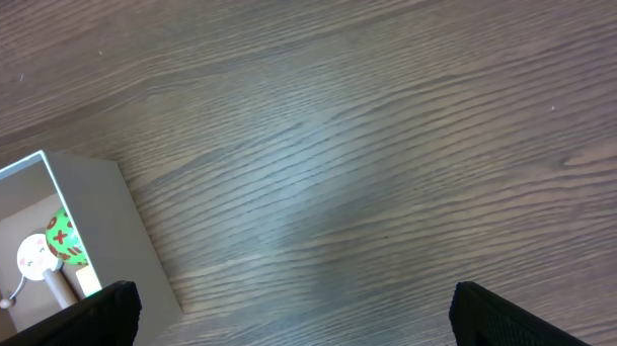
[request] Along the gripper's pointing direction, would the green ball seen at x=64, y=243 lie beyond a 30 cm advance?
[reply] no
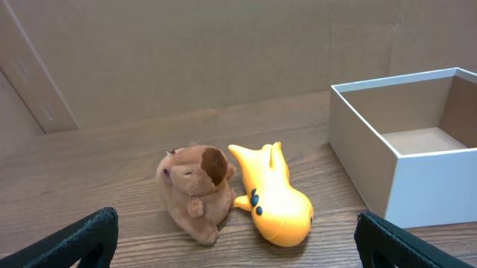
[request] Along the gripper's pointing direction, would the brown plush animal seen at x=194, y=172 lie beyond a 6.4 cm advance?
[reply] yes
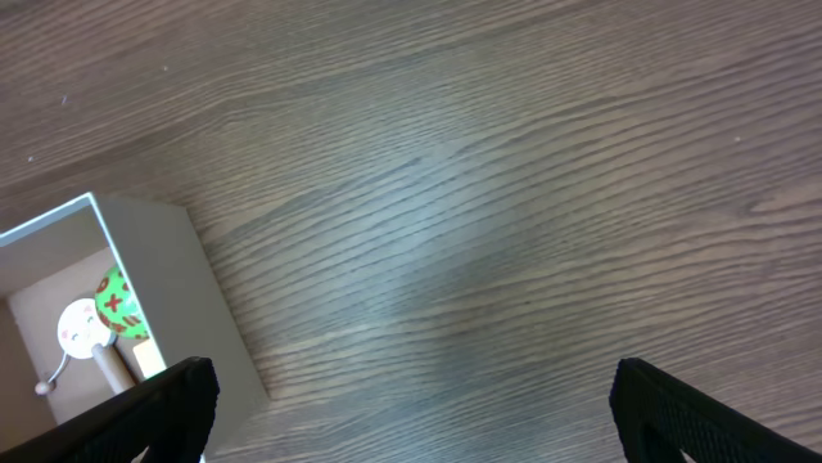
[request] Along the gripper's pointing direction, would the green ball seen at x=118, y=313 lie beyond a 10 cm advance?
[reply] yes
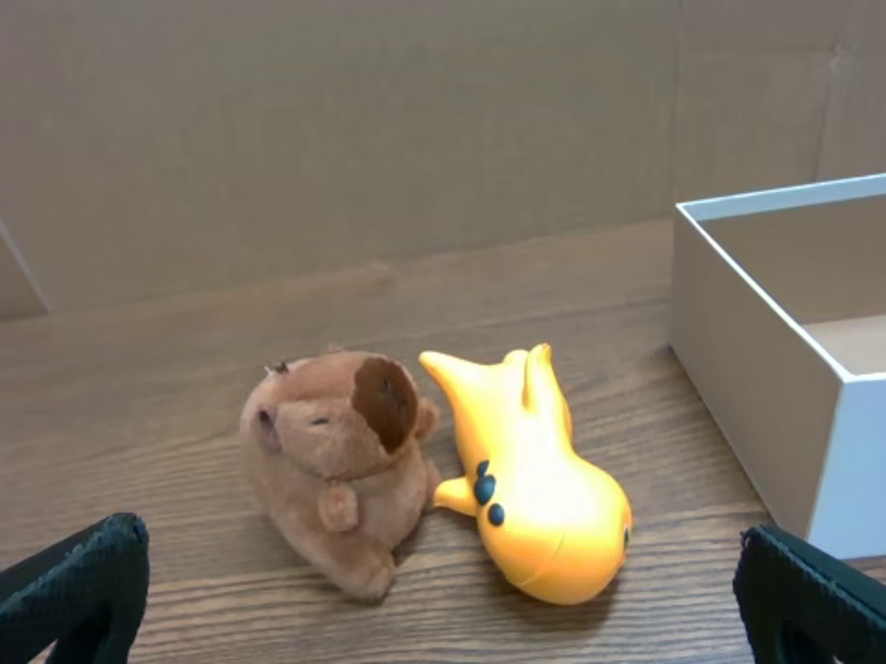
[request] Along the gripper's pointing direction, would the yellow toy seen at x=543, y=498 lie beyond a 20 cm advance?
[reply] no
